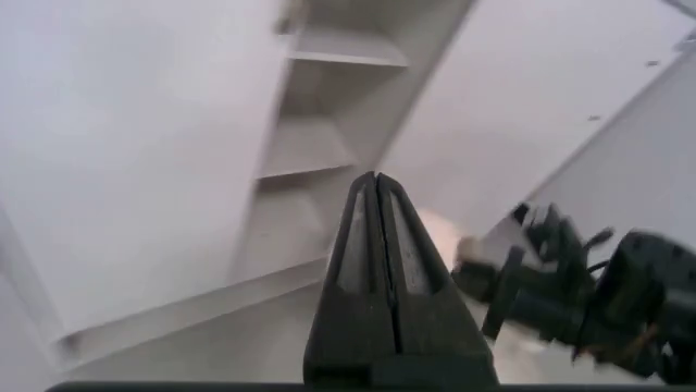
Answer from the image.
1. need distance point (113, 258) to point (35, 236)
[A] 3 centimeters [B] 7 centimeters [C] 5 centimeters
[B]
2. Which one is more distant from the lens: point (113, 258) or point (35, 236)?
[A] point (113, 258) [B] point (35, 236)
[A]
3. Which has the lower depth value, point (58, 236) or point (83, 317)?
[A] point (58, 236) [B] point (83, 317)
[A]
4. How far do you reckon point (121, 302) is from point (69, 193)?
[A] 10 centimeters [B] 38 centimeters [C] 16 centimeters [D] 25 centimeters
[C]
